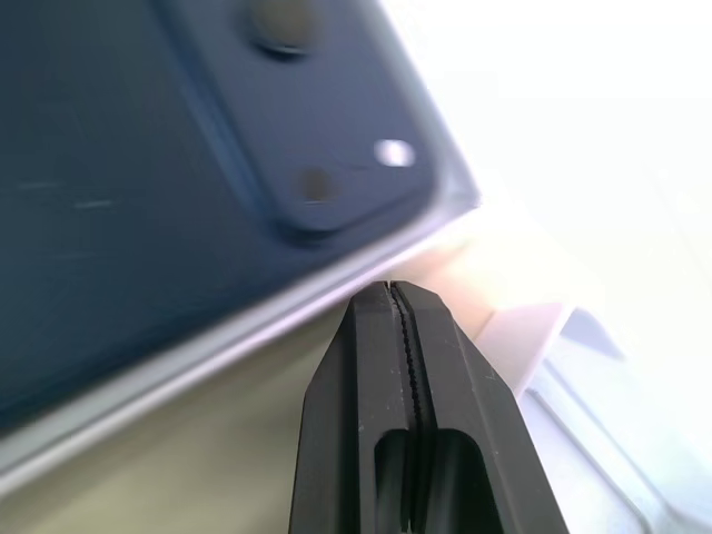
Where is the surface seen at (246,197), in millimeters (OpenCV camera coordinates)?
(-18, -12, 75)

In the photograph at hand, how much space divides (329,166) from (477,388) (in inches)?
1.85

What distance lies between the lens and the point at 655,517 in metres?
0.139

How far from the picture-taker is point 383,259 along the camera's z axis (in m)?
0.091

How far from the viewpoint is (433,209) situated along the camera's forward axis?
3.86 inches

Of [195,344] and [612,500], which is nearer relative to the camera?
[195,344]

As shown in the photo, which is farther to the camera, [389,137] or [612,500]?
[612,500]

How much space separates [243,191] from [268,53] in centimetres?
2.7

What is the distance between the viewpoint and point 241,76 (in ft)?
0.252

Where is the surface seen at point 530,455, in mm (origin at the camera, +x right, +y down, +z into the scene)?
(24, 25, 58)

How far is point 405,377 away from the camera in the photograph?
6.6 cm

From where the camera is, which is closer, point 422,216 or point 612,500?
point 422,216

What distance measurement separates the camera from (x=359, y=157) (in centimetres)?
8.7

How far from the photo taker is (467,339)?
0.075 metres

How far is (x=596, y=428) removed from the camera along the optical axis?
0.434ft

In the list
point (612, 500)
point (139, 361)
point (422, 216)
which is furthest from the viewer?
point (612, 500)

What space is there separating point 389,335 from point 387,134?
44 mm

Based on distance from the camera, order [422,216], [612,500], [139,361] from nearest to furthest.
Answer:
[139,361]
[422,216]
[612,500]

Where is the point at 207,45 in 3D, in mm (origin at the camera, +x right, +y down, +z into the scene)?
(-25, -39, 77)

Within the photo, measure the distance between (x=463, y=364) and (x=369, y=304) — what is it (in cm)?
2.1

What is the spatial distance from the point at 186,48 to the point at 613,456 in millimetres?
159

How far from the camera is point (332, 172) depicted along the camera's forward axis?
0.273 ft
